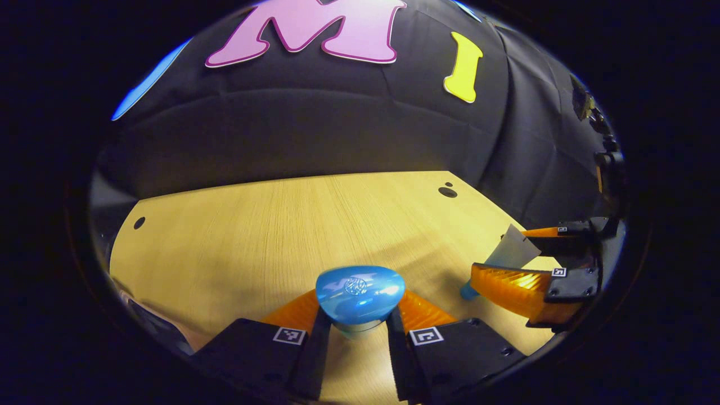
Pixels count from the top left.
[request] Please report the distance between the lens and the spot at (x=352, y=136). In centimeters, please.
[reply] 39
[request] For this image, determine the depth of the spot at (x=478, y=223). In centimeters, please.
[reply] 38
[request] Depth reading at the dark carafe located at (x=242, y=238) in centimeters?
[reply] Not in frame
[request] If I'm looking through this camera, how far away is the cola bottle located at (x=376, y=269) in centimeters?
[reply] Can't see any cola bottle
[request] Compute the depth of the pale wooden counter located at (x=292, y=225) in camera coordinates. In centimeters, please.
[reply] 30
